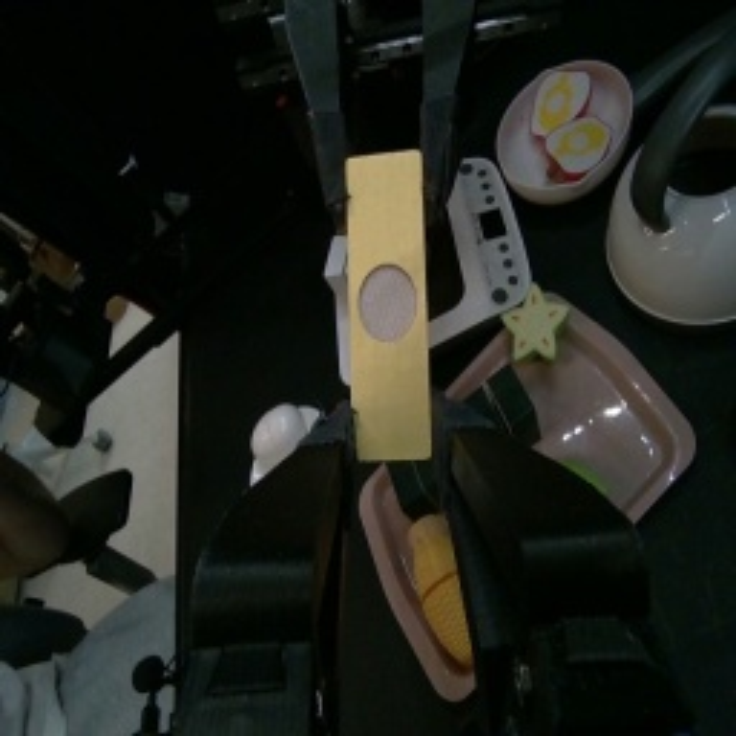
| the pink tray at <619, 438> distance from lens (inches) | 12.2 |
| more remote of the surface at <708, 366> and the surface at <288, 332> | surface at <288, 332> |
| the surface at <547, 277> distance from the pink tray at <619, 438> (inches) | 4.7 |
